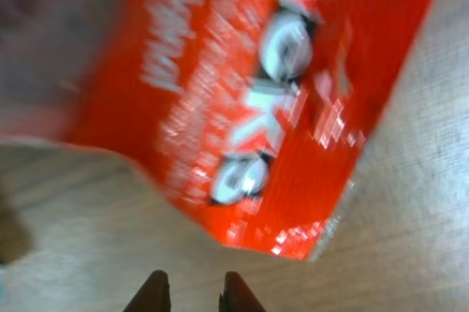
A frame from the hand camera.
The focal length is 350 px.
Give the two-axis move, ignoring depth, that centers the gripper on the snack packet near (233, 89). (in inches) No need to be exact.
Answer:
Needs 0 in to the right and 2 in up to point at the snack packet near (233, 89).
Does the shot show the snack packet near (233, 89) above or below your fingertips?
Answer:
In the shot, the snack packet near (233, 89) is above the fingertips.
